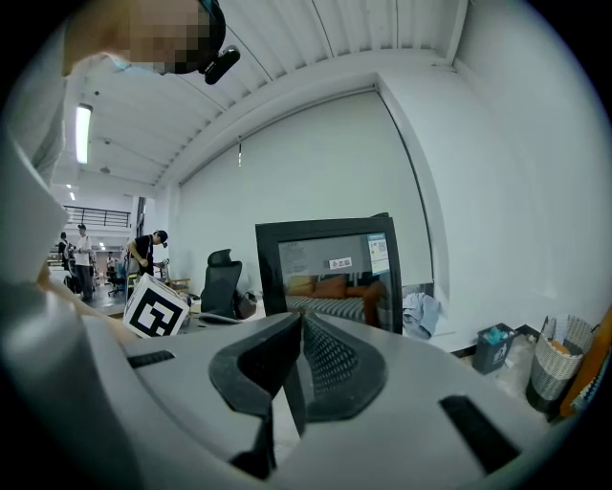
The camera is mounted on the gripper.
Note to self: check how much farther pixel <339, 140> is from the camera than the point located at <329, 268>.

Around 0.86 m, I think.

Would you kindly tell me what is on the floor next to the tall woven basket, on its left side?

A small dark bin.

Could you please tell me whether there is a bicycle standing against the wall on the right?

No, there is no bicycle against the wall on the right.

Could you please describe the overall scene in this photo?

This is a wide fisheye view of a bright indoor workspace with white walls and a ribbed white ceiling, with dark gripper fingers in the foreground. A black-framed screen stands ahead, with an office chair to its left and bins on the floor to the right. Someone leans in close at the upper left, and several other people are further back on the left.

